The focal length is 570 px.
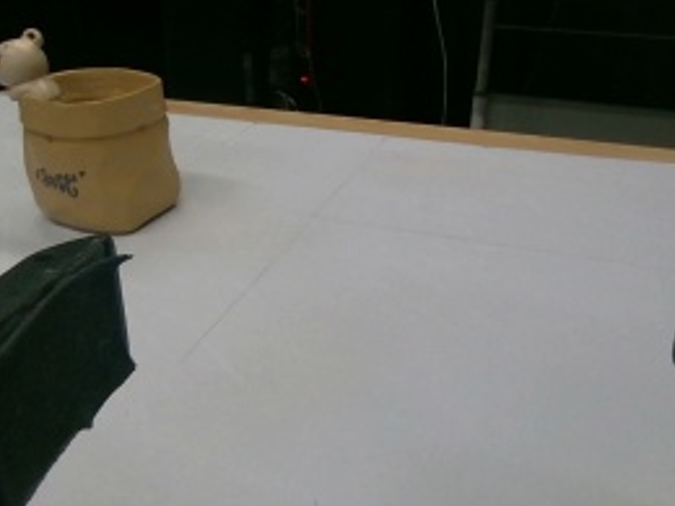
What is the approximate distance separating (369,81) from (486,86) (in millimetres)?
367

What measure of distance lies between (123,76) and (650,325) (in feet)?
1.01

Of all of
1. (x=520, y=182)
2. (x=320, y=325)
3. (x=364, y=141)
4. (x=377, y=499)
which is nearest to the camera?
(x=377, y=499)

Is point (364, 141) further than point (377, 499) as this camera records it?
Yes

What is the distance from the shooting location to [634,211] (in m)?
0.33

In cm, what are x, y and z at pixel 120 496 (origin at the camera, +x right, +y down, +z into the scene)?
(-6.6, 7.4, 17.5)

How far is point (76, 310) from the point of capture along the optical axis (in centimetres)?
7.8

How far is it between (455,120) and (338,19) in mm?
516

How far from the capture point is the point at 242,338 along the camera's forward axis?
239 mm

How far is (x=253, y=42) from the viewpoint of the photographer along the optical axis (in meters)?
1.85

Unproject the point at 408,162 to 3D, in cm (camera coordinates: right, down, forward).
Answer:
(5.2, -6.6, 40.5)

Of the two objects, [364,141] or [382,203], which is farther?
[364,141]

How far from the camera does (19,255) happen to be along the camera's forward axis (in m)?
0.30

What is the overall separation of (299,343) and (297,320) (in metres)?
0.02

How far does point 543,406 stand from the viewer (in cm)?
20.1

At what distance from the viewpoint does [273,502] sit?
0.17 m

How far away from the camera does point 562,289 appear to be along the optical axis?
0.866 ft

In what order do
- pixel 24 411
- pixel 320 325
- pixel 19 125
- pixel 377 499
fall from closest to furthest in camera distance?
pixel 24 411, pixel 377 499, pixel 320 325, pixel 19 125

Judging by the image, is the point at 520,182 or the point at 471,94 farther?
the point at 471,94

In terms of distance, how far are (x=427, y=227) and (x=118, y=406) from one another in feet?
0.61

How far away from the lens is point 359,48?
5.842ft

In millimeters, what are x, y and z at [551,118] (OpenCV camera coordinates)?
(630, -397, 1628)

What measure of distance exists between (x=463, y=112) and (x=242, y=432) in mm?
1638
